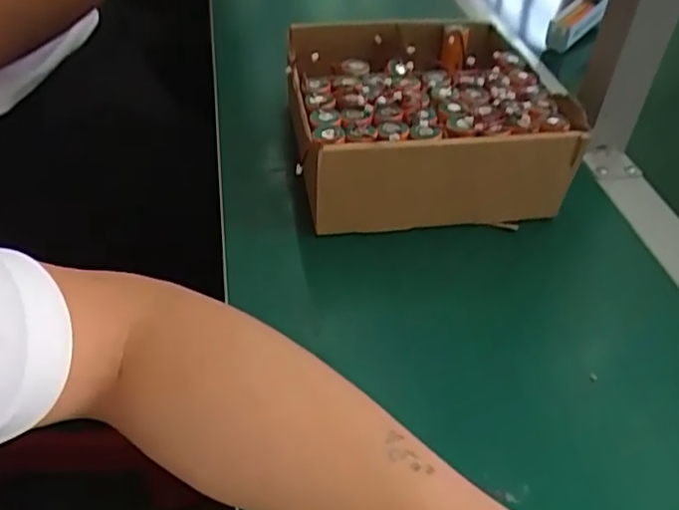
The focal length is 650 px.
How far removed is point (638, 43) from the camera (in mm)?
463

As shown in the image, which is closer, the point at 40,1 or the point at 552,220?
the point at 552,220

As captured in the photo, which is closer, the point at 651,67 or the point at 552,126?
the point at 552,126

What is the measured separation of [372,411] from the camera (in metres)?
0.302

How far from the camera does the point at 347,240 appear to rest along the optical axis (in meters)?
0.451

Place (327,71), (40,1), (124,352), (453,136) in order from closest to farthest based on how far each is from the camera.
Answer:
1. (124,352)
2. (453,136)
3. (327,71)
4. (40,1)

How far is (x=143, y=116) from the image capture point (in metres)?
0.655

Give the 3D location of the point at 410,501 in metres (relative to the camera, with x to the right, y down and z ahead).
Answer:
(0.029, 0.100, 0.263)

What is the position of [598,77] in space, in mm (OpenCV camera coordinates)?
(195, -133, 488)

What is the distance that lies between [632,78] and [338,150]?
0.244 m

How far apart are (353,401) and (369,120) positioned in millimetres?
192

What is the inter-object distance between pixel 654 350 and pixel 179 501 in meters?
0.846

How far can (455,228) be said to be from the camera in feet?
1.498

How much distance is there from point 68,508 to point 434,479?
0.926 meters

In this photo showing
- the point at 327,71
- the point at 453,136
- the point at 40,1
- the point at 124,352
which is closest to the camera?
the point at 124,352

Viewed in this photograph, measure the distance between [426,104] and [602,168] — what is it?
0.173m

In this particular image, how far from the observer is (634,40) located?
462 millimetres

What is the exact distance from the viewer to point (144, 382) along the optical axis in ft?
0.995

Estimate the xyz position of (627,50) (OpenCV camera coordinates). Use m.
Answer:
(0.207, -0.147, 0.467)

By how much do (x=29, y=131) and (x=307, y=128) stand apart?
396mm

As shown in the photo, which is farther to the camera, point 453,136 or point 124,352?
point 453,136

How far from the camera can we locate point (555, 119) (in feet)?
1.423

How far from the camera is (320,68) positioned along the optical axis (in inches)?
17.85
